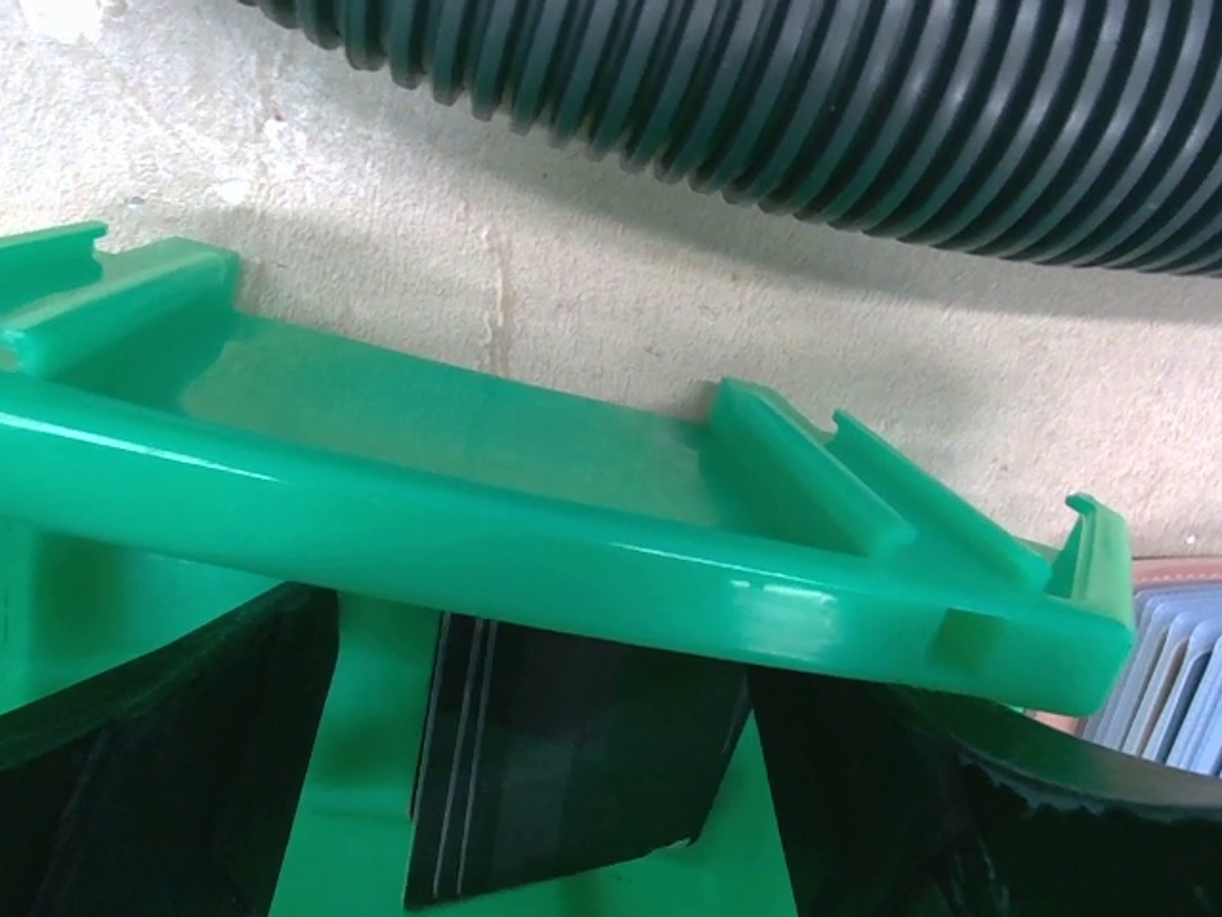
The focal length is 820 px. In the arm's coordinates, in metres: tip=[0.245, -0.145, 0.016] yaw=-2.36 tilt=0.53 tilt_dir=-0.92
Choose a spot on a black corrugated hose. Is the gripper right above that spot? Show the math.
Black corrugated hose: pixel (1138, 134)
Going straight down, the gripper lands at: (536, 585)
Error right in the image ≈ 0.068 m
Error up in the image ≈ 0.077 m
Image right, in the arm's axes = (cos(yaw), sin(yaw)) = (cos(-2.36), sin(-2.36)) = (-0.710, -0.704)
Image up, in the arm's axes = (-sin(yaw), cos(yaw)) = (0.704, -0.710)
Move = error right · image right + error up · image up = 0.068 · (-0.710, -0.704) + 0.077 · (0.704, -0.710) = (0.006, -0.103) m
Target = tip + move = (0.245, -0.145) + (0.006, -0.103) = (0.251, -0.248) m
Length of the move = √(0.006² + (-0.103)²) = 0.103 m
Lined up (within 0.02 m)? 0.103 ≥ 0.02, so no
